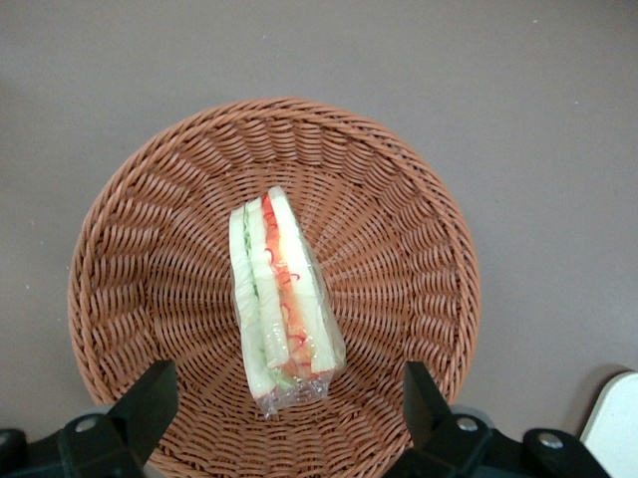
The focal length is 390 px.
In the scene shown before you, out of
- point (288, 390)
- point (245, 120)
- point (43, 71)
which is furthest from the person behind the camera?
point (43, 71)

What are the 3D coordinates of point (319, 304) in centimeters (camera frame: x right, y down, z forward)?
(-0.1, 3.5, 22.6)

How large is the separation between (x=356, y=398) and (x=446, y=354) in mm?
85

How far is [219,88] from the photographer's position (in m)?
0.320

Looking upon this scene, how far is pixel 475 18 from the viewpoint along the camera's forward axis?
13.02 inches

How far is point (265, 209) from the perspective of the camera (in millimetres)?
270

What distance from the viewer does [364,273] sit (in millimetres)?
313

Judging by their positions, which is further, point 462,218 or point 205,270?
point 205,270

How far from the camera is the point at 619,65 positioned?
0.340 metres

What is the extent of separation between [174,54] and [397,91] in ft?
0.616

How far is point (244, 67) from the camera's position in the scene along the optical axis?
12.62 inches

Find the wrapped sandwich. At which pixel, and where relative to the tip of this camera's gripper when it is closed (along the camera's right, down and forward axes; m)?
[282,299], offset (-0.011, -0.020, 0.061)

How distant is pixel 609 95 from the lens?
0.340 metres

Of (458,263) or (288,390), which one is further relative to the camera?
(458,263)

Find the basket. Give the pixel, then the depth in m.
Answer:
(140, 249), 0.299 m

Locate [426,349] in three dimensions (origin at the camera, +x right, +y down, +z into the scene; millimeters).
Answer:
(82, 82, 303)

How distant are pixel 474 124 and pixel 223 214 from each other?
227mm

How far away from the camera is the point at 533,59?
0.335 meters

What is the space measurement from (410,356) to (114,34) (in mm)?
357
